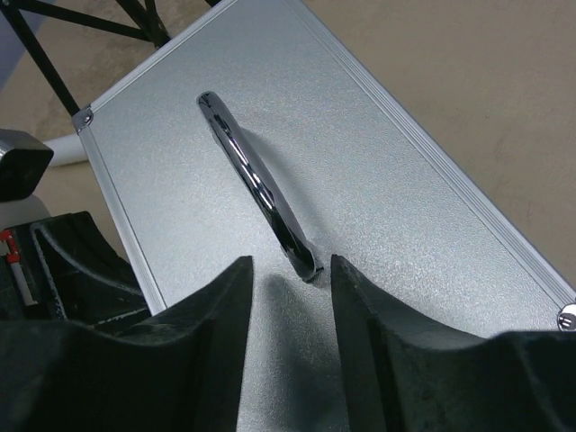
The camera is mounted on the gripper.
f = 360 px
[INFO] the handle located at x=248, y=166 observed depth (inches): 5.3
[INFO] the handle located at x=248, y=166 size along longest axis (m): 0.091
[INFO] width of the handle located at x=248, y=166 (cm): 1.0
